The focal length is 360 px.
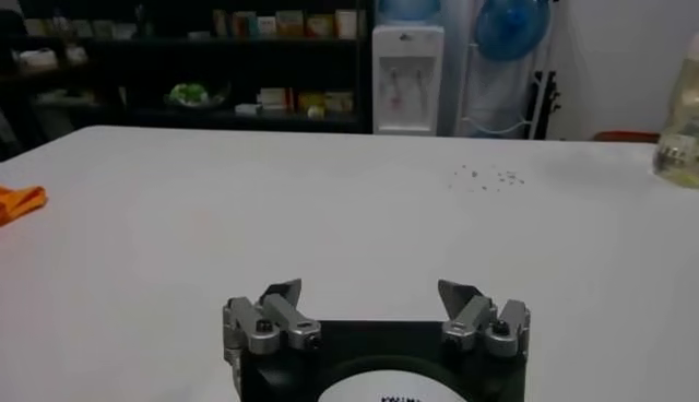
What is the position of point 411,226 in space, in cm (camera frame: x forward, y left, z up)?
(44.9, -7.2, -2.7)

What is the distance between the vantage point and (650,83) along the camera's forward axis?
5.541 ft

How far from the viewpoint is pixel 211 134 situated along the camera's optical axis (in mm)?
761

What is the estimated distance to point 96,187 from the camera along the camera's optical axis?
1.891 feet

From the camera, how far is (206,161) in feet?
2.119

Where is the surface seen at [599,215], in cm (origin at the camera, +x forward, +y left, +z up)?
(45.3, -31.0, -1.4)

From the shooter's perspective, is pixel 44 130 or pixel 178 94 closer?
pixel 178 94

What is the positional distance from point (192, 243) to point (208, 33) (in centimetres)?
188.1

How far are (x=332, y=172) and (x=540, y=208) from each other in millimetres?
307

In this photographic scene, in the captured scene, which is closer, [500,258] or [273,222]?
[500,258]

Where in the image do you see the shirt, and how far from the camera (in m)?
(20,200), 0.516 m

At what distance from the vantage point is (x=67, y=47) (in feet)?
5.862

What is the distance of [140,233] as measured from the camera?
0.462 m

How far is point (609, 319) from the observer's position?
0.317 meters

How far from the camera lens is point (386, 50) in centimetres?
149.8

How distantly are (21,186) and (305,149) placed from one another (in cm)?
47.1

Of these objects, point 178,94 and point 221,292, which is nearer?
point 221,292

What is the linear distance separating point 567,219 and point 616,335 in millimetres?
180
